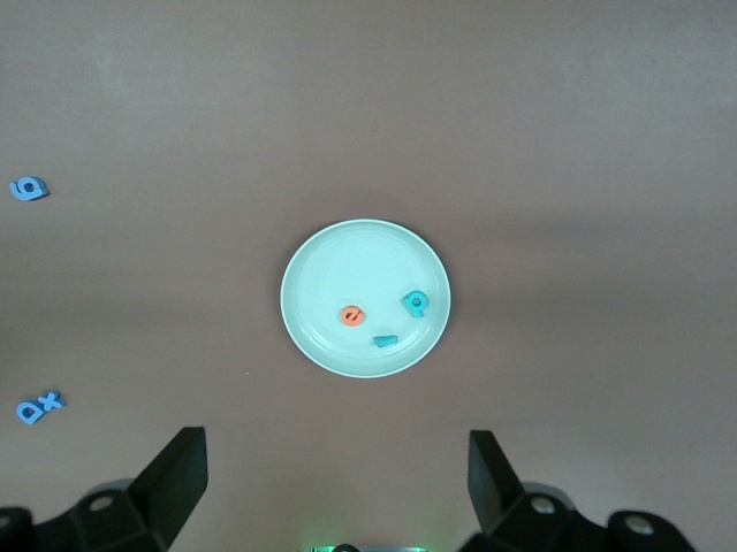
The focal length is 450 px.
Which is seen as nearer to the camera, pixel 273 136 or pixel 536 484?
pixel 273 136

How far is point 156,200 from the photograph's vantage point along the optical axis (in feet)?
1.670

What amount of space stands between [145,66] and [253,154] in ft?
0.464

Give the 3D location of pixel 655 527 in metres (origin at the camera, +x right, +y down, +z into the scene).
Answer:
(0.060, 0.053, 0.093)

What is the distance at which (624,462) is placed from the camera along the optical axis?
621mm

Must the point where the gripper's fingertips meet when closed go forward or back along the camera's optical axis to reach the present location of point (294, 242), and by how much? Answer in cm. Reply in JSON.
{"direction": "forward", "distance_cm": 36.1}

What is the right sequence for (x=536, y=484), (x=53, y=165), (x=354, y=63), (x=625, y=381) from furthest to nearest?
(x=536, y=484) > (x=625, y=381) > (x=53, y=165) > (x=354, y=63)

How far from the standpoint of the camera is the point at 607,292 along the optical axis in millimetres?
545

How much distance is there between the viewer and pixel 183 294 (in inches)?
21.42

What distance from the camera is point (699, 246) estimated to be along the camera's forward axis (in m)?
0.527

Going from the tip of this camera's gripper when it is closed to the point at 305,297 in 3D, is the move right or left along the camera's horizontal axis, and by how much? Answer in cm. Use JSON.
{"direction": "left", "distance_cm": 6.8}

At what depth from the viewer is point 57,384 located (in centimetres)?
58.2

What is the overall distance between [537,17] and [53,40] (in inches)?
19.72

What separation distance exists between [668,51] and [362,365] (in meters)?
0.485

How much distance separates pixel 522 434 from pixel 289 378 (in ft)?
1.064

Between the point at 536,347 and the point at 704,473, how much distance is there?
32.7 centimetres

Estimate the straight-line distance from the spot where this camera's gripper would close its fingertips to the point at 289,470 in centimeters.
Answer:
51.8

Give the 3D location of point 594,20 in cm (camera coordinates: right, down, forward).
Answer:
(23.0, -26.6, 45.4)

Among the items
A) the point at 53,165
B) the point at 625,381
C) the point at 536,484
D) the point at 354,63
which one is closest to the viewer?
the point at 354,63

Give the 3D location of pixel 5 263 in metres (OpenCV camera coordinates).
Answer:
(-0.441, -0.017, 0.531)

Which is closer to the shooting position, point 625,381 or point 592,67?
point 592,67

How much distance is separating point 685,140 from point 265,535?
0.759 metres

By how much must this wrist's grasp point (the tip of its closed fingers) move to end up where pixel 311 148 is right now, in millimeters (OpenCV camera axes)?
(-55, -203, 329)

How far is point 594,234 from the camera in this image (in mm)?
522

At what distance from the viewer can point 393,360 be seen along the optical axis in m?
0.556

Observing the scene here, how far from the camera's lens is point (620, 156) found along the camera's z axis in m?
0.496

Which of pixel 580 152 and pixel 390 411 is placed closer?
pixel 580 152
